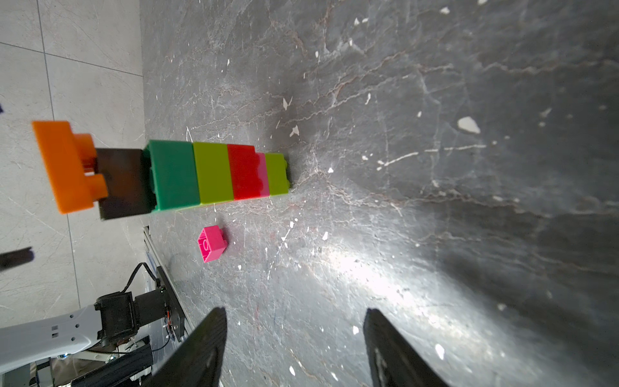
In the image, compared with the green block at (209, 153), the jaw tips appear lower.
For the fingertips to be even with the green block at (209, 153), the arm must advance 5.8 cm.
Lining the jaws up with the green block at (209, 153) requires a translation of 5.2 cm to the left and 5.2 cm up.
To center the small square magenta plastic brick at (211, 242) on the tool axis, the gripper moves 10.8 cm to the left and 8.0 cm down.
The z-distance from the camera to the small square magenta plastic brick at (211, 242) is 26.5 cm.
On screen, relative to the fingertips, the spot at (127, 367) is lower.
